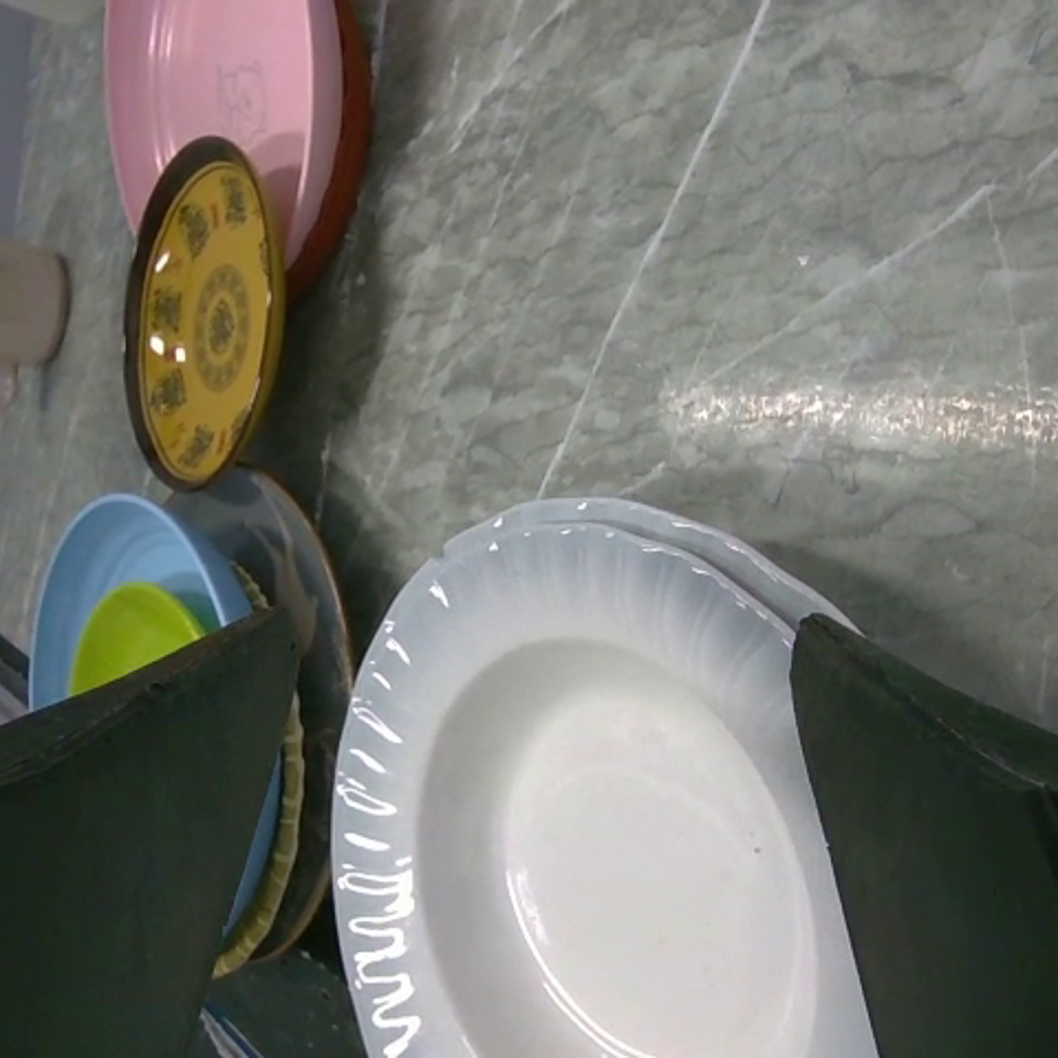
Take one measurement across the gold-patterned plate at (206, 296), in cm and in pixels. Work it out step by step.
Real span: about 14.8 cm
Opposite edges: (203, 137), (203, 483)
Span in pixels = 483 - 137 = 346 px
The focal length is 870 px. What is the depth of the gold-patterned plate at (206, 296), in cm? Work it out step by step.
Depth = focal length * real span / span in pixels = 870 * 14.8 / 346 = 37.2 cm
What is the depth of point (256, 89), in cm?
38.8
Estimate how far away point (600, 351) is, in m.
0.27
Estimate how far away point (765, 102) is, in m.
0.23
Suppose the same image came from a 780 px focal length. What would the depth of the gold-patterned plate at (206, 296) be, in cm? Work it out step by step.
Depth = focal length * real span / span in pixels = 780 * 14.8 / 346 = 33.4 cm
